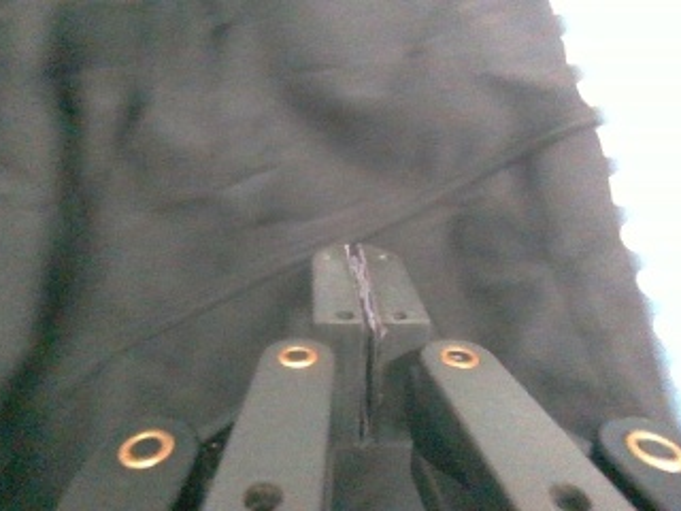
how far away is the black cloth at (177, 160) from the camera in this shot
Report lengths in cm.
16.4
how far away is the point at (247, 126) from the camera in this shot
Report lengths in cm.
17.0
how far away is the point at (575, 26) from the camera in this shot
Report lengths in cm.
18.6
